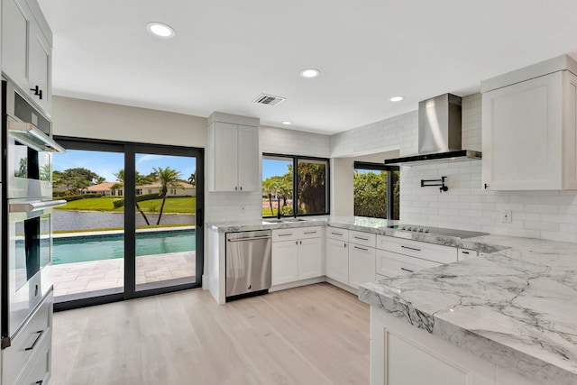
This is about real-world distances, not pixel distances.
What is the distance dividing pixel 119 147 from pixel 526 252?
4.25 meters

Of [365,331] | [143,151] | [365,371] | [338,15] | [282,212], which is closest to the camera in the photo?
[338,15]

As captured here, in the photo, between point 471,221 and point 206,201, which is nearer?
point 471,221

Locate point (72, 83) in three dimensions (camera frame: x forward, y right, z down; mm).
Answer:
(2783, -2155, -1089)

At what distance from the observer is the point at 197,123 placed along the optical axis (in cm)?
397

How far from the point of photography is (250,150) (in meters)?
4.03

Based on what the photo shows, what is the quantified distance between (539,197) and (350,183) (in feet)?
9.96

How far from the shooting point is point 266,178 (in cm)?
467

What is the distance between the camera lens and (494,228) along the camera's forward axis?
286 centimetres

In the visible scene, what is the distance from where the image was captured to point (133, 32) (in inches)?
76.1

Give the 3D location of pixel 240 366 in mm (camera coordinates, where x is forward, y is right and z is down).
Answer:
(2195, -380, 1370)

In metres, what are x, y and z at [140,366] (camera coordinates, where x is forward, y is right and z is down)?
(2.21, -1.17, 1.38)

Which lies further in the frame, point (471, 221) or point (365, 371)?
point (471, 221)

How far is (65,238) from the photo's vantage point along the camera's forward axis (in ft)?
10.9

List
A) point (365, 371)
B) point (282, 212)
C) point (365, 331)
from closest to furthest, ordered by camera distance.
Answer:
point (365, 371) < point (365, 331) < point (282, 212)

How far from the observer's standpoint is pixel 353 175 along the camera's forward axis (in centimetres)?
549

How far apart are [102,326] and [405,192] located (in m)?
3.86

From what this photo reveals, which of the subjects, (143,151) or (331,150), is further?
(331,150)

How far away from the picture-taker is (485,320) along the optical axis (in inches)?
35.4

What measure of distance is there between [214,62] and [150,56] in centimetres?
50

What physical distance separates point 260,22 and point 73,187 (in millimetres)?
2948

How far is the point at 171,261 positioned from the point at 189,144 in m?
1.67

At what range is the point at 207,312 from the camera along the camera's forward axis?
3188 millimetres
